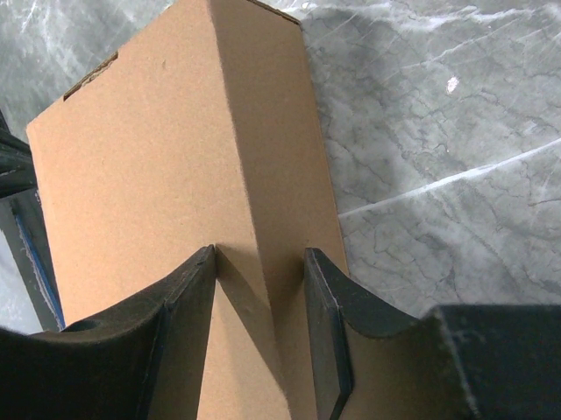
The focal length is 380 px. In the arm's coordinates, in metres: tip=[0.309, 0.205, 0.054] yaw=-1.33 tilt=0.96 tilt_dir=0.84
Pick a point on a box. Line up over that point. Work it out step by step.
Box: pixel (181, 157)
Where the gripper would land: (262, 255)
Gap right in the picture ≈ -0.026 m
Gap up in the picture ≈ 0.038 m
Picture right, in the arm's axes = (cos(yaw), sin(yaw)) = (cos(-1.33), sin(-1.33)) = (0.238, -0.971)
Picture up, in the arm's axes = (-sin(yaw), cos(yaw)) = (0.971, 0.238)
Move = gap right × picture right + gap up × picture up = -0.026 × (0.238, -0.971) + 0.038 × (0.971, 0.238) = (0.031, 0.034) m
Target = tip + move = (0.309, 0.205) + (0.031, 0.034) = (0.340, 0.239) m
Distance to move = √(0.031² + 0.034²) = 0.046 m
Already lined up (within 0.02 m)? 0.046 ≥ 0.02, so no
